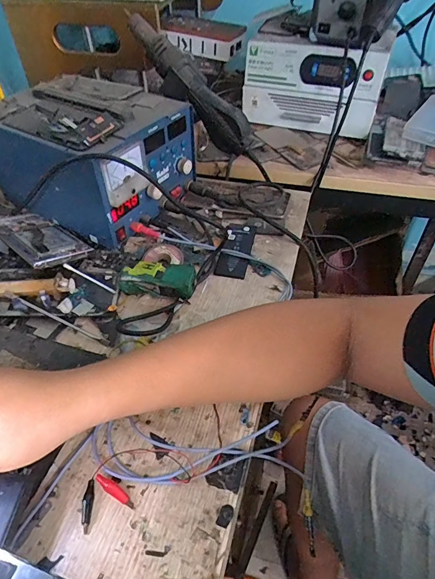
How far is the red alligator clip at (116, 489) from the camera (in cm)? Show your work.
Endpoints: (95, 477), (133, 503)
Physical size ≈ 3.7 cm
Size in pixels = √((133 − 95)² + (503 − 477)²) = 46 px
Focal length ≈ 390 px
Distance from the camera = focal length × physical size ÷ size in pixels = 390 × 3.7 ÷ 46 = 31.4 cm
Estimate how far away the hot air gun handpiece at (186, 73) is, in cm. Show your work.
Endpoints: (132, 13), (242, 152)
Physical size ≈ 24.9 cm
Size in pixels = √((242 − 132)² + (152 − 13)²) = 177 px
Distance from the camera = focal length × physical size ÷ size in pixels = 390 × 24.9 ÷ 177 = 54.9 cm
